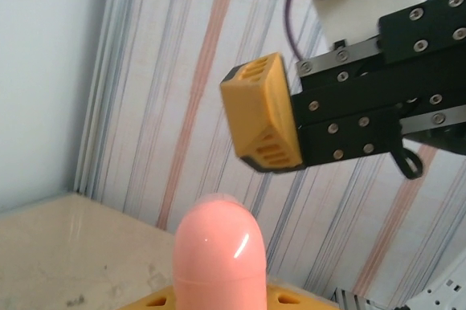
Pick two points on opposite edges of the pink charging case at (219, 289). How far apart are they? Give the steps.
Physical size: about 2.0 cm
Edge pixels: (173, 289), (266, 289)
Apparent size = 266 - 173 = 93 px
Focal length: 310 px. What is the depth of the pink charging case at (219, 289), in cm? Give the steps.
Distance from the camera = focal length * physical size / apparent size = 310 * 2.0 / 93 = 6.7 cm
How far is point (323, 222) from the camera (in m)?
0.737
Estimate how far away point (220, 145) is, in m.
0.770
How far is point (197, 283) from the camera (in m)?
0.062
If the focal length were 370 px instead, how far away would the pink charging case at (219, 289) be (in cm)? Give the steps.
Distance from the camera = focal length * physical size / apparent size = 370 * 2.0 / 93 = 8.0 cm
